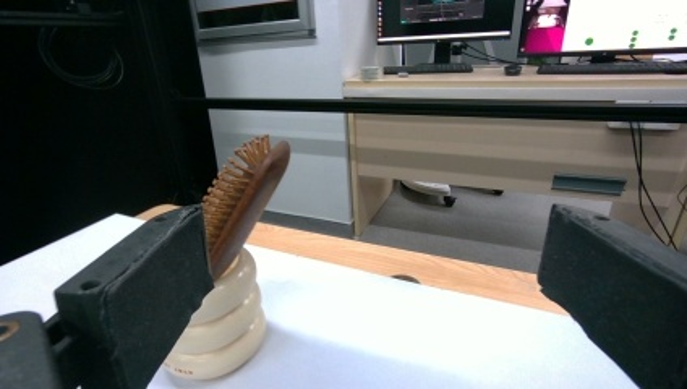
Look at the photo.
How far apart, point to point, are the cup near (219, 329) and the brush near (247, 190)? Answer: ~0.13 m
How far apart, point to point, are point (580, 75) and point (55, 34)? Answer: ~1.84 m
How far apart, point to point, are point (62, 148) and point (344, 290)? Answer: ~1.39 m
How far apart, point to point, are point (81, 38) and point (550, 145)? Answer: ~1.75 m
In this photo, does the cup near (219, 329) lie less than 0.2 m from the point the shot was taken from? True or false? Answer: false
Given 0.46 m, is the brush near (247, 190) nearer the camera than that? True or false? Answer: true
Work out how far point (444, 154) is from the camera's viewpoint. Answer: ~1.41 m
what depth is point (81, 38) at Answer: ~1.30 m
